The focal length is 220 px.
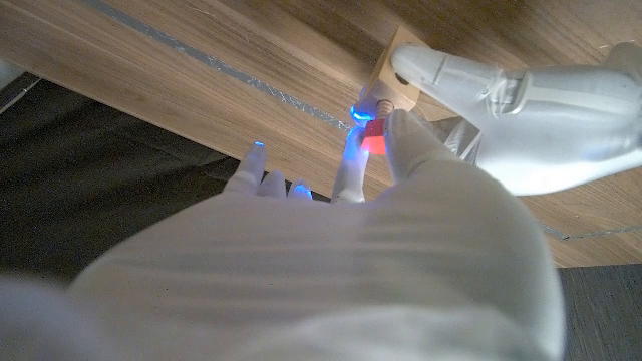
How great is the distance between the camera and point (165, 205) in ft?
1.566

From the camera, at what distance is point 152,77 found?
384mm

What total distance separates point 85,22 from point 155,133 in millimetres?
216

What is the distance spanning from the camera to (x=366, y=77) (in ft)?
0.971

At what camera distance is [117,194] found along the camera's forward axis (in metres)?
0.452

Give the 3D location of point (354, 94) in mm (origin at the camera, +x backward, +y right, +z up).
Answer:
(-321, 43, 124)

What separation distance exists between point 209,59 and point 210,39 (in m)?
0.032

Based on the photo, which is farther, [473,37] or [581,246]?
[581,246]

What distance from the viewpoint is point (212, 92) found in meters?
0.381

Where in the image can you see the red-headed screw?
[373, 137]

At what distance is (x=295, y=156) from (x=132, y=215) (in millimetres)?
342

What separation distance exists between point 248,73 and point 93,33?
23.6cm

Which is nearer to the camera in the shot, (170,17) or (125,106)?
(170,17)

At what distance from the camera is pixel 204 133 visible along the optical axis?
0.491m

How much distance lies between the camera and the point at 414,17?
0.228 metres

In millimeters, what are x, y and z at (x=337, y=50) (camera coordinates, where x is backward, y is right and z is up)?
(-274, 15, 155)

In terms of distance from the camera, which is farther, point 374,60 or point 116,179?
point 116,179

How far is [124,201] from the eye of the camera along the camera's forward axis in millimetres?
453

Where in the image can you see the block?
[386, 89]
